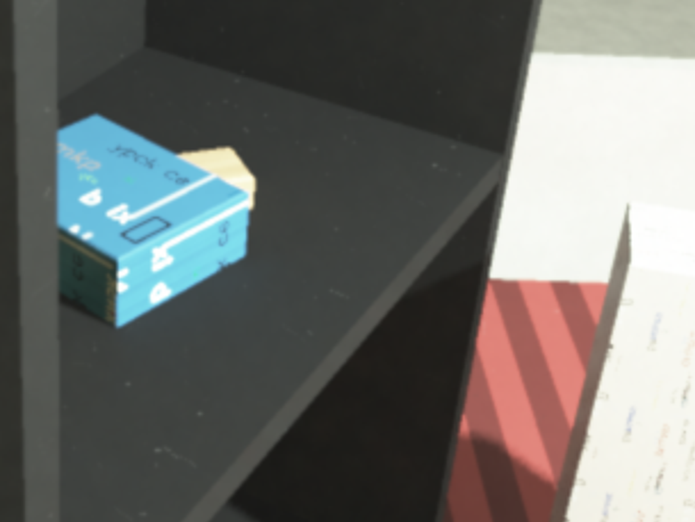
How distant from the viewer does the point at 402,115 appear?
0.691 metres

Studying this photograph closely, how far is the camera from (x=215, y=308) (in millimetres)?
549

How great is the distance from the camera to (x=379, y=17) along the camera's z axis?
67.2 cm

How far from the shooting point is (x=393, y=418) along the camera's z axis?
784 mm

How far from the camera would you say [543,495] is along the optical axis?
3.009 ft

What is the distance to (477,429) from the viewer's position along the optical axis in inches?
37.96

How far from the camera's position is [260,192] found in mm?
626
